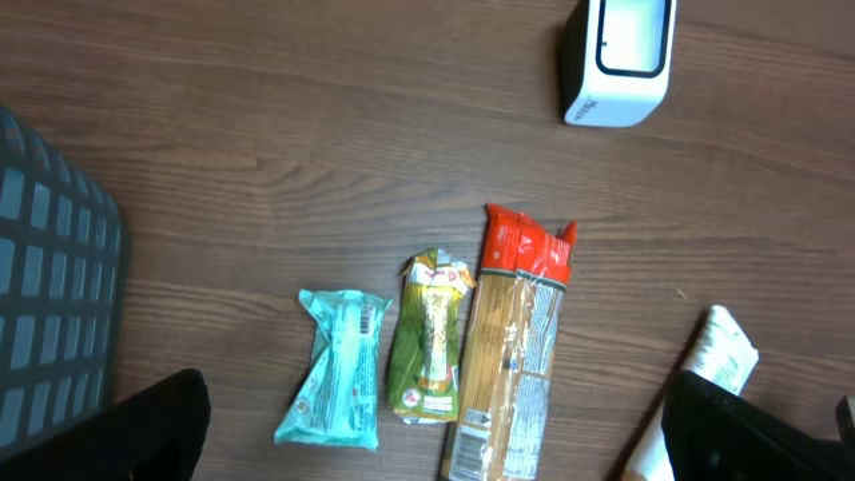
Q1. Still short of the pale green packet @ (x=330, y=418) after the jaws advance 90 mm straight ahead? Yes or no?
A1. Yes

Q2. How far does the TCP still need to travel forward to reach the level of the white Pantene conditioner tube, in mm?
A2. 259 mm more.

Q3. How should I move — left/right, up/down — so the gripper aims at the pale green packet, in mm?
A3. Needs 77 mm left and 201 mm down to point at the pale green packet.

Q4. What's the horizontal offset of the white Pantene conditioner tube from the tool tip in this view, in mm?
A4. It's 289 mm right.

